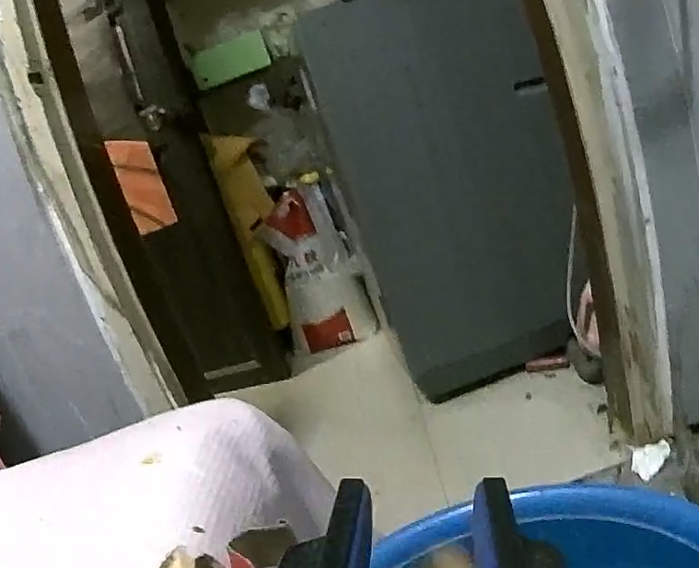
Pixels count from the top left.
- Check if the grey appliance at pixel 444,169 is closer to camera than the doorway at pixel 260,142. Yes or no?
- Yes
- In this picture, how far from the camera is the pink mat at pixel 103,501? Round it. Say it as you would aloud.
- Twenty-eight centimetres
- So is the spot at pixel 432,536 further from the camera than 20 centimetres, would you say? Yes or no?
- Yes
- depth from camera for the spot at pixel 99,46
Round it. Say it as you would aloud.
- One hundred thirty-four centimetres
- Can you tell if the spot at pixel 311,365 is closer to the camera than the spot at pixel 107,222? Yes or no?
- No
